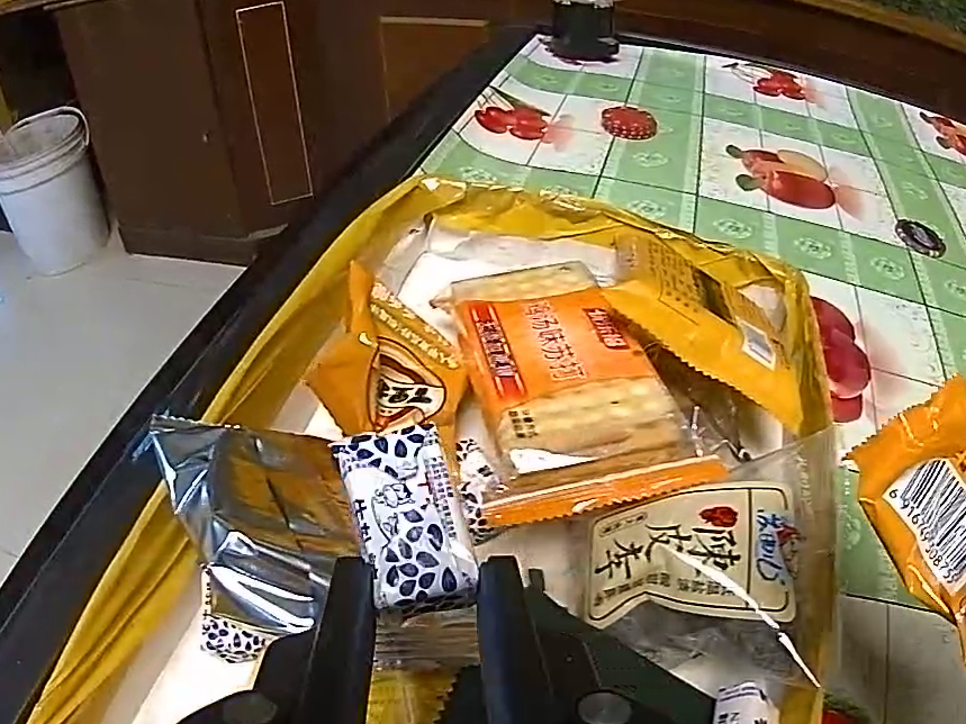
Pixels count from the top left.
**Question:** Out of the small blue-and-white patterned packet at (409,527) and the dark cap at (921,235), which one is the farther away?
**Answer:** dark cap

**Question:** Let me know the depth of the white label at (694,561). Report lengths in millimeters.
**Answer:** 168

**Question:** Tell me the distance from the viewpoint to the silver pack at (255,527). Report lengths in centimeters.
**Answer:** 15.0

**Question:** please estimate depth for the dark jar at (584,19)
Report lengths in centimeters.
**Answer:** 53.2

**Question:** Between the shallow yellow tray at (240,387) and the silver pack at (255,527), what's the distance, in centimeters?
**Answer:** 7.8

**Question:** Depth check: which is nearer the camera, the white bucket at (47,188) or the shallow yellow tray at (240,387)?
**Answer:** shallow yellow tray

